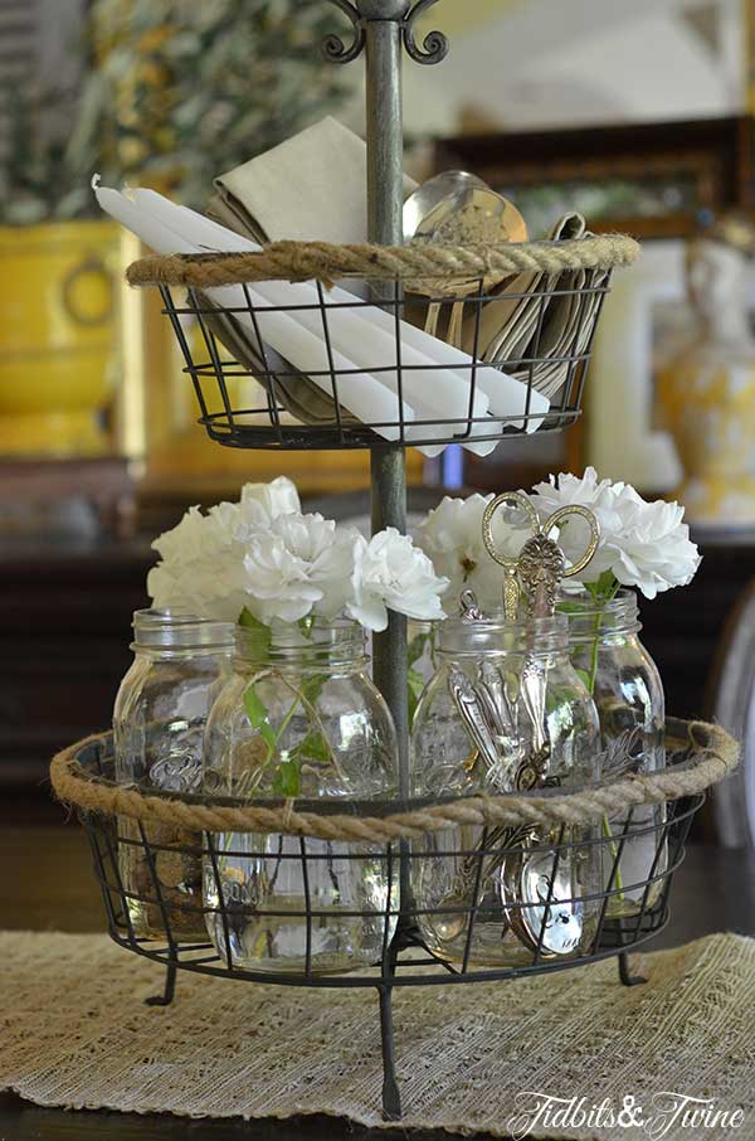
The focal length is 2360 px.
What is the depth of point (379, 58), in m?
1.26
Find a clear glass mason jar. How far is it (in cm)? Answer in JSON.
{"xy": [300, 756], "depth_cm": 118.2}
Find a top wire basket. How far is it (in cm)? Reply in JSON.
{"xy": [388, 338], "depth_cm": 118.9}
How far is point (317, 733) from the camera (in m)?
1.18
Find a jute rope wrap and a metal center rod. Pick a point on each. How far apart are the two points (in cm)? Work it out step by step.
Jute rope wrap: at (413, 821), depth ≈ 110.0 cm
Metal center rod: at (390, 233), depth ≈ 126.5 cm
Difference in the image plane ≈ 29.8 cm
Depth difference = 126.5 − 110.0 = 16.5 cm
Total distance = √(difference in the image plane² + depth difference²) = √(29.8² + 16.5²) = 34.1 cm
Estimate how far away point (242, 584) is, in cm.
116.9
